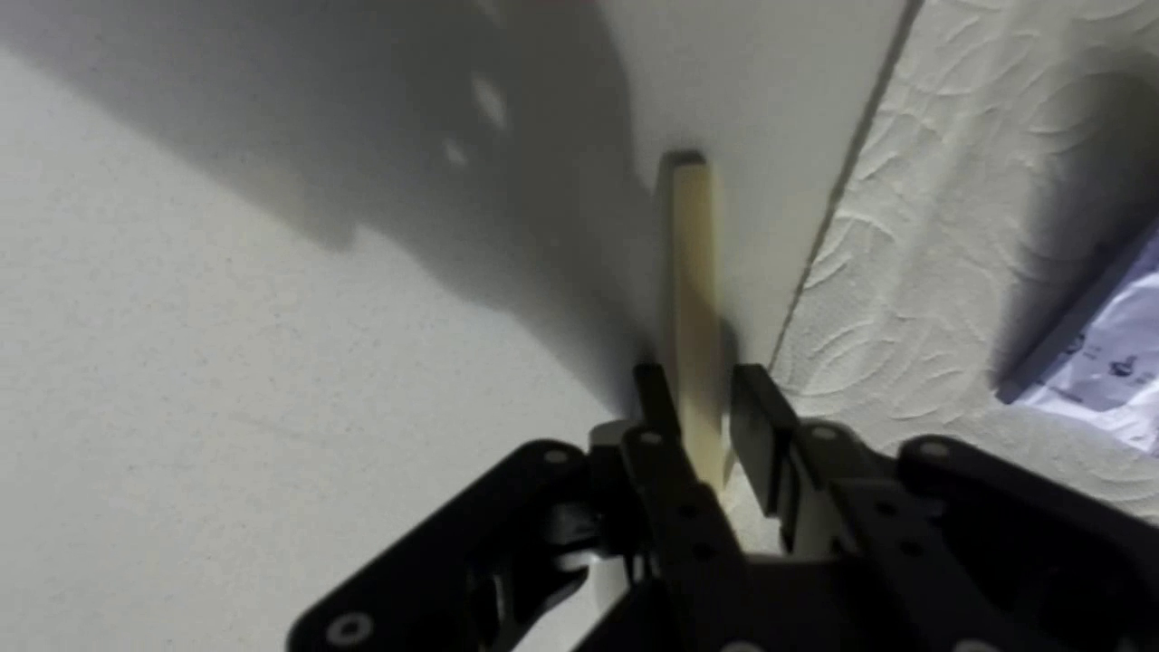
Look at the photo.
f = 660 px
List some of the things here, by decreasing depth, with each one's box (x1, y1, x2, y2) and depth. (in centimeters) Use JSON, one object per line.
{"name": "white plastic packet", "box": [999, 229, 1159, 456], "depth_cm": 16.7}
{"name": "white paper towel", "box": [773, 0, 1159, 519], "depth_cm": 16.1}

